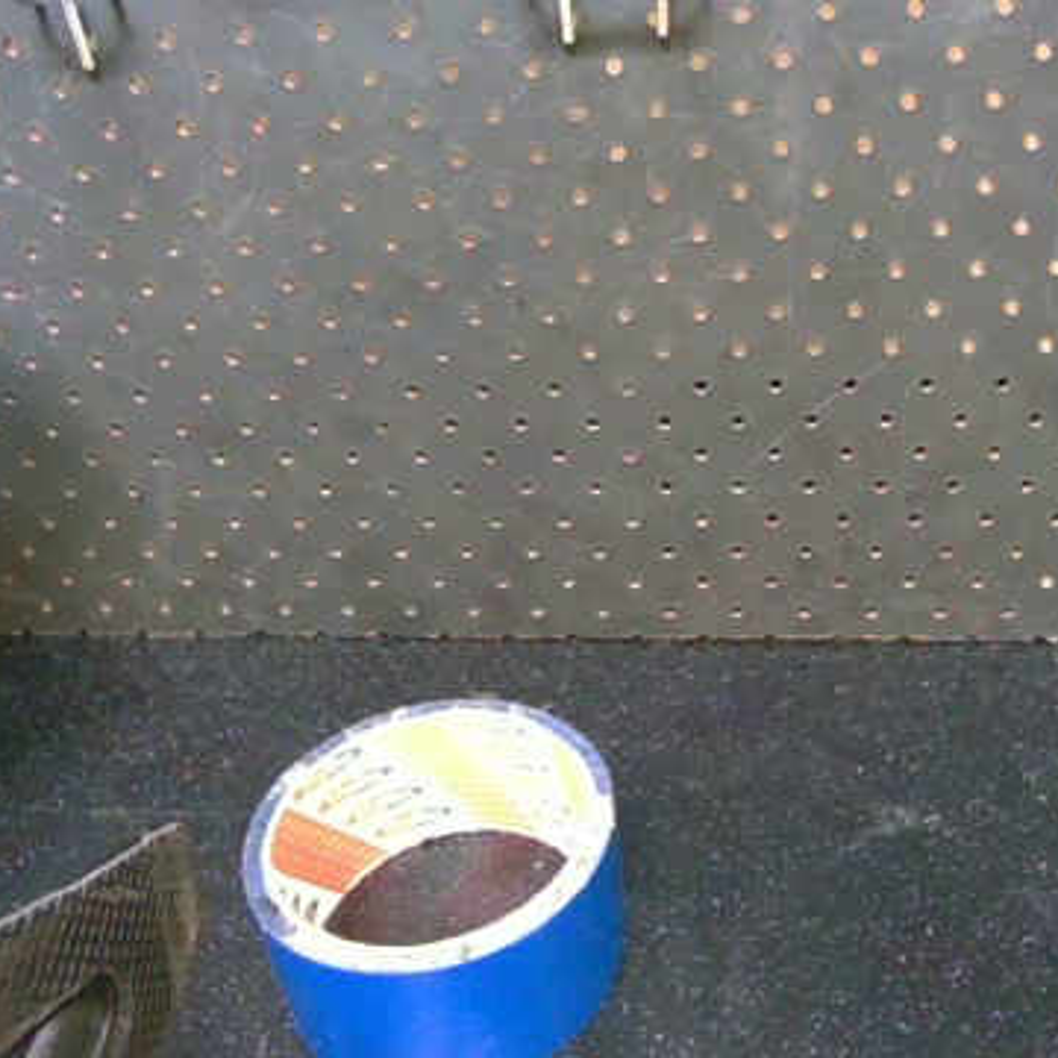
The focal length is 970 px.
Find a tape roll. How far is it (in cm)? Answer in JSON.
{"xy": [433, 839], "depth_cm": 29.8}
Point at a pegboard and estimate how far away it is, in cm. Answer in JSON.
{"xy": [891, 318], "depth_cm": 31.6}
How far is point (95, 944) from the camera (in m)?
0.079
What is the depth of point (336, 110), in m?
0.303
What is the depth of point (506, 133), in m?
0.302
